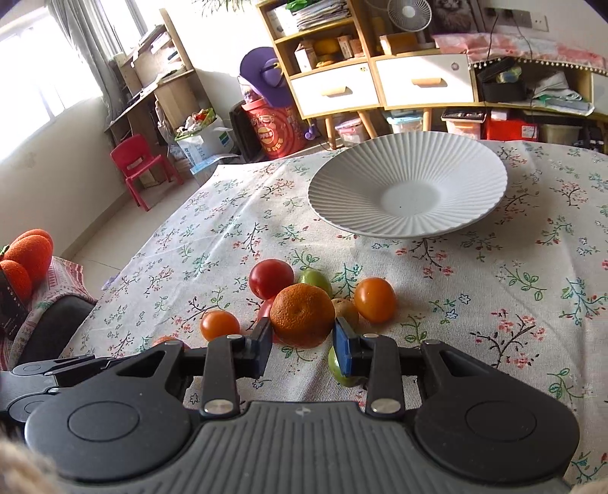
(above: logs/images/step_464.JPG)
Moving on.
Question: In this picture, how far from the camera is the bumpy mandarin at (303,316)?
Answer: ~13.6 centimetres

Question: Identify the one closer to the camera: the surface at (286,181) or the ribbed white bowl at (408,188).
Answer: the ribbed white bowl at (408,188)

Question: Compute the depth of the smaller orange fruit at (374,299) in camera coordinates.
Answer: ~18.8 centimetres

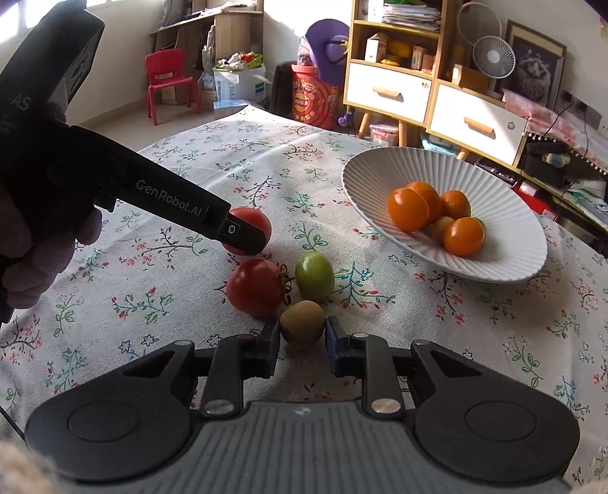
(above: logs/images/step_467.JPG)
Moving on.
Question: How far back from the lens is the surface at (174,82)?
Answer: ~141.0 centimetres

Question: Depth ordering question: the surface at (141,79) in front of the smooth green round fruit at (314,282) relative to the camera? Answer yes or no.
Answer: no

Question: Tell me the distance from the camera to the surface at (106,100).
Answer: ~158.6 centimetres

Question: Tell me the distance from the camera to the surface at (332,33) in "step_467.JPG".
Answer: ~97.4 centimetres

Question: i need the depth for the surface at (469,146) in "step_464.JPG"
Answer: ~26.0 centimetres

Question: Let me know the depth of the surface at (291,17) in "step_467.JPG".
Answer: ~119.4 centimetres

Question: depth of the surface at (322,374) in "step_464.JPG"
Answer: ~18.3 centimetres

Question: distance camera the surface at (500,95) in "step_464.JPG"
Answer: ~69.9 centimetres

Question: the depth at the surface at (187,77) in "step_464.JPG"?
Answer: ~149.5 centimetres

